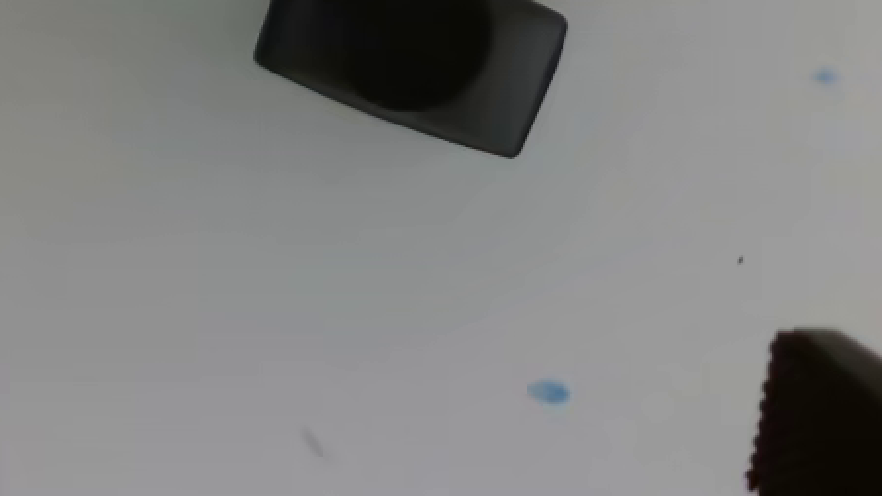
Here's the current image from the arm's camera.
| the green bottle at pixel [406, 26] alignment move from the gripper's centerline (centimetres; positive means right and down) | (1.0, -0.6) |
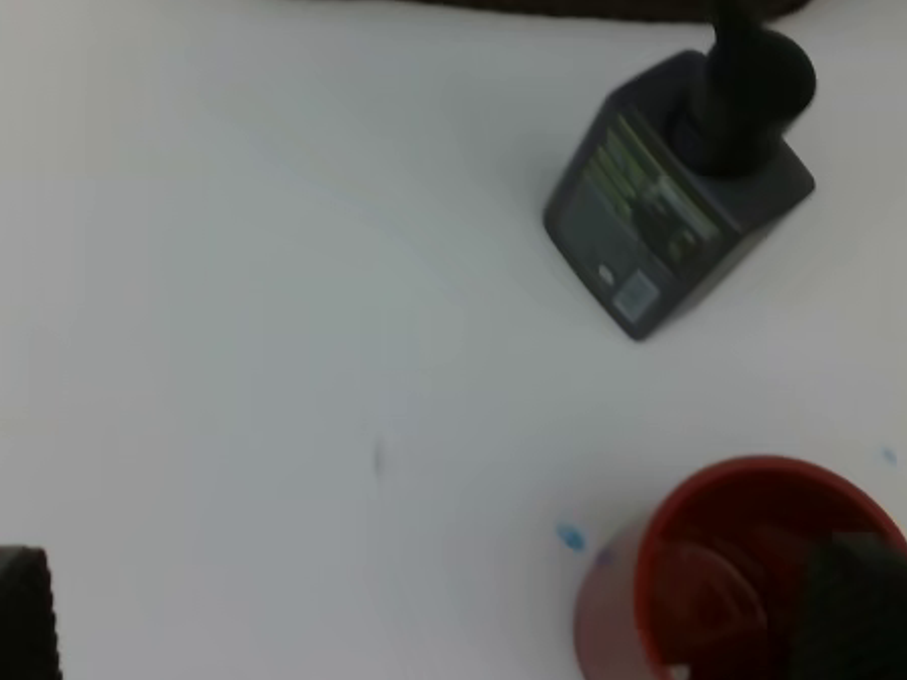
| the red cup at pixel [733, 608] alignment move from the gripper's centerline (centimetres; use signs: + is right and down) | (11.0, 18.0) |
